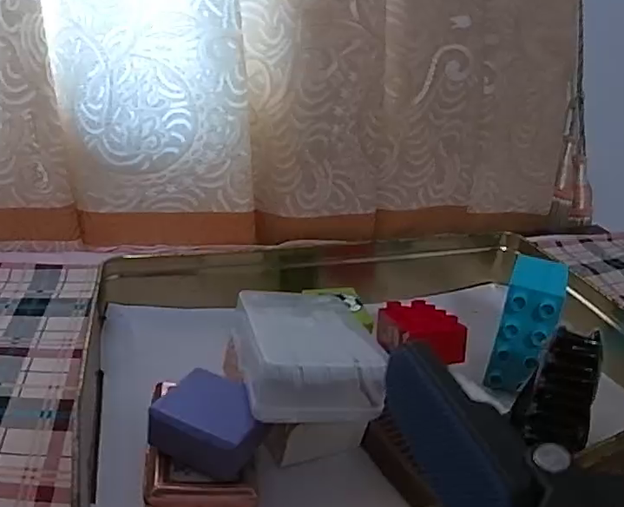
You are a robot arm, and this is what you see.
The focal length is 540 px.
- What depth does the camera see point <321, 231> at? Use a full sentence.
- The estimated depth of point <321, 231> from the camera is 45.2 centimeters.
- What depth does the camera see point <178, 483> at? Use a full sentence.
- The estimated depth of point <178, 483> from the camera is 18.1 centimeters.
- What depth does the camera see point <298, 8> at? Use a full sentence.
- The estimated depth of point <298, 8> from the camera is 36.7 centimeters.
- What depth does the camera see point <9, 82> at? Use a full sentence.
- The estimated depth of point <9, 82> from the camera is 31.8 centimeters.
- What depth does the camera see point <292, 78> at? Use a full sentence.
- The estimated depth of point <292, 78> from the camera is 39.0 centimeters.
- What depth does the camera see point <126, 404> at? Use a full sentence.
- The estimated depth of point <126, 404> from the camera is 24.1 centimeters.
